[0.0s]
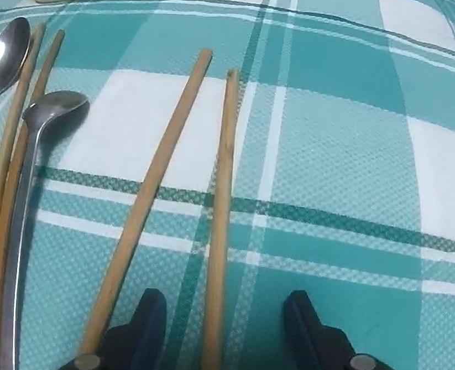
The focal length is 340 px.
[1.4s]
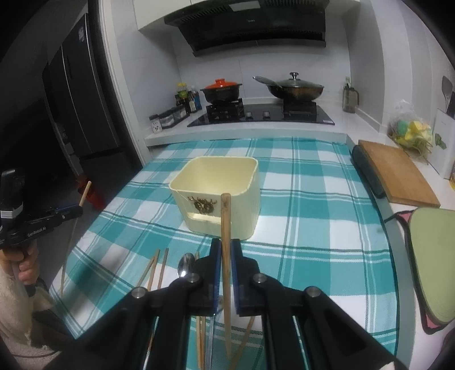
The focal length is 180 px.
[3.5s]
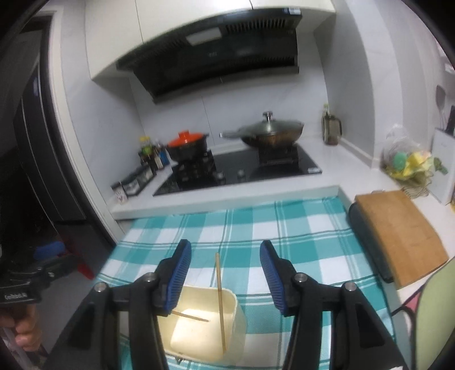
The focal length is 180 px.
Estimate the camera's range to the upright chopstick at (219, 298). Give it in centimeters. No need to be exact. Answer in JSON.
{"result_cm": 26}
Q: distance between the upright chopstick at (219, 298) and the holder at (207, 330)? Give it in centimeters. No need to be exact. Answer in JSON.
{"result_cm": 11}
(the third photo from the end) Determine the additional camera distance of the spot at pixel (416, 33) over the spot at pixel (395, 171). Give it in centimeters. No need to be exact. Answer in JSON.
{"result_cm": 8}
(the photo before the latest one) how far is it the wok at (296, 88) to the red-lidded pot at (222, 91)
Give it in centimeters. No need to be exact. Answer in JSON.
{"result_cm": 39}
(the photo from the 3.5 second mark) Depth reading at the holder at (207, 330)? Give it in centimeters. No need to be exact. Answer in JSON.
{"result_cm": 28}
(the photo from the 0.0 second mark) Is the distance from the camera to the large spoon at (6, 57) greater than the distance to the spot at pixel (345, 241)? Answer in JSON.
{"result": true}
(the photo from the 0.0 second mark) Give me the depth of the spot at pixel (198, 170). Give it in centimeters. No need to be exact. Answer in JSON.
{"result_cm": 15}
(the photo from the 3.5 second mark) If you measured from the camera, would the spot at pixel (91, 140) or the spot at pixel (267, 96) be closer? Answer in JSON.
{"result": "spot at pixel (91, 140)"}
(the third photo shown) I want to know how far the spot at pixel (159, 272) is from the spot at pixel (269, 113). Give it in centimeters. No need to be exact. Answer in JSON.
{"result_cm": 80}
